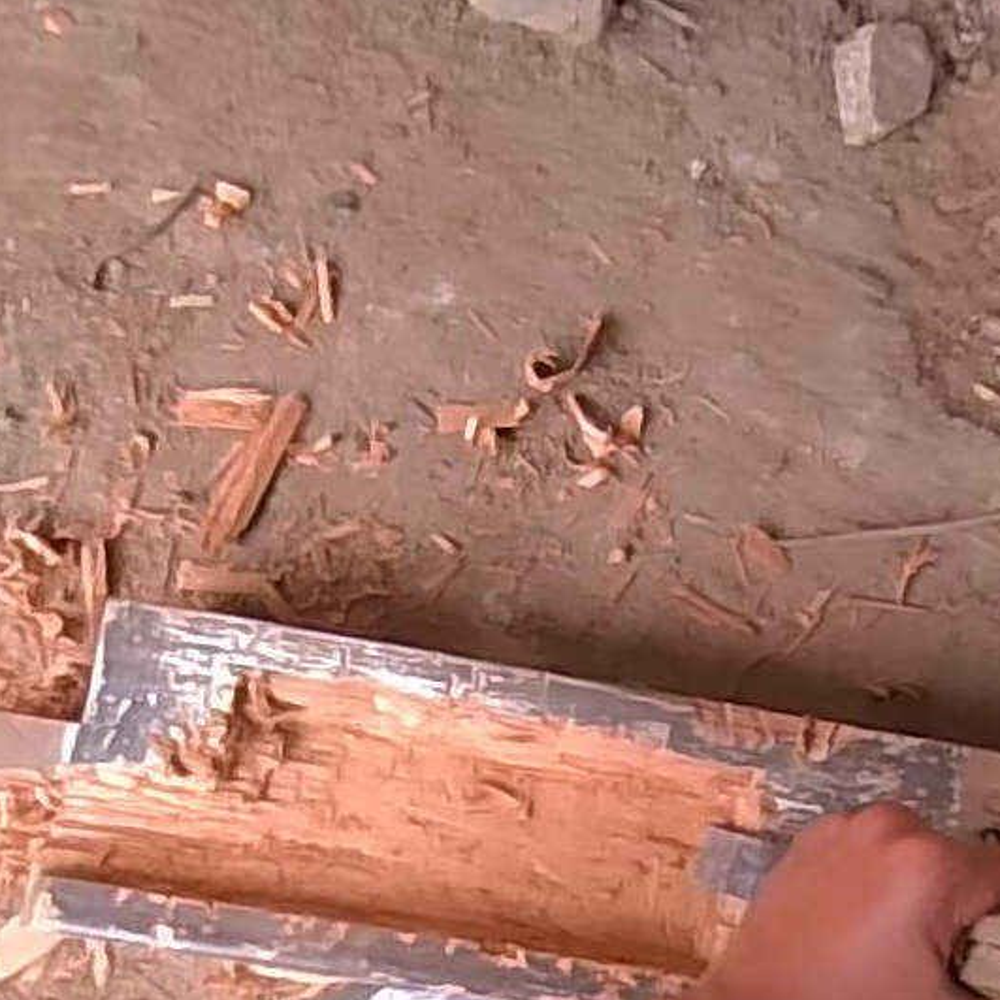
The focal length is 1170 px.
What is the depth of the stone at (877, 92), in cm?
58.2
